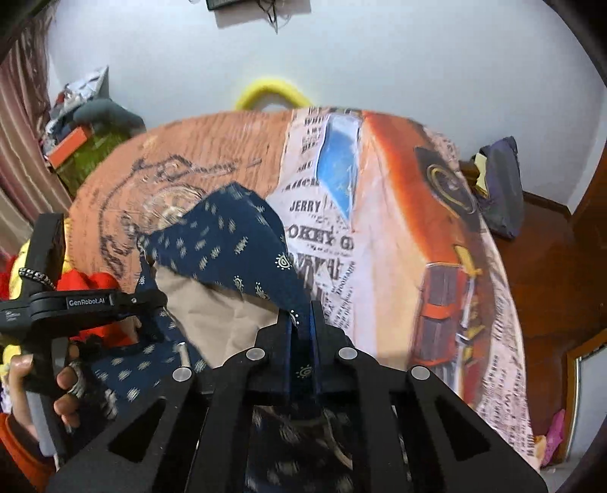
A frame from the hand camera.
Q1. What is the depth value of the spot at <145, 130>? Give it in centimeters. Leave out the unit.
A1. 112.6

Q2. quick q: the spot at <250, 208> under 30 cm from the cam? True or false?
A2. true

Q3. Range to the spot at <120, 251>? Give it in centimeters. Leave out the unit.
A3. 31.3

